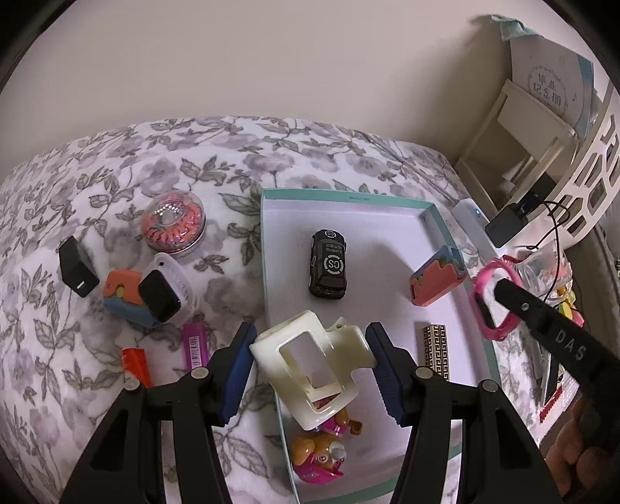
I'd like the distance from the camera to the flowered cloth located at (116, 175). about 24.6 cm
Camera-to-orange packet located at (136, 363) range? about 13.9 cm
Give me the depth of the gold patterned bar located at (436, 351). about 19.6 cm
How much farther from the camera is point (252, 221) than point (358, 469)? about 10.8 cm
